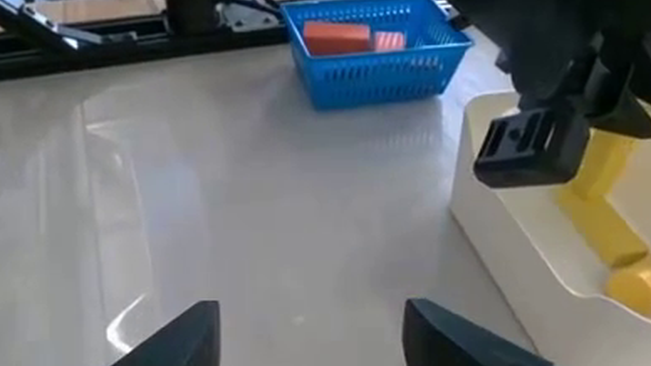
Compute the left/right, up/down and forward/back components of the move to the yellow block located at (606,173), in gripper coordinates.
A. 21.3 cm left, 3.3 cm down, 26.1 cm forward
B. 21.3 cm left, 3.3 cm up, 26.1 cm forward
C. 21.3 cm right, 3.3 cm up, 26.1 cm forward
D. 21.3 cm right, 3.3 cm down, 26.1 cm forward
D
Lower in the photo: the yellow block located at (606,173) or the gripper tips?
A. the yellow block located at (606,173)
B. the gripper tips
B
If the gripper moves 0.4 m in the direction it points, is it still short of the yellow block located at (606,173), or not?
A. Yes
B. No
B
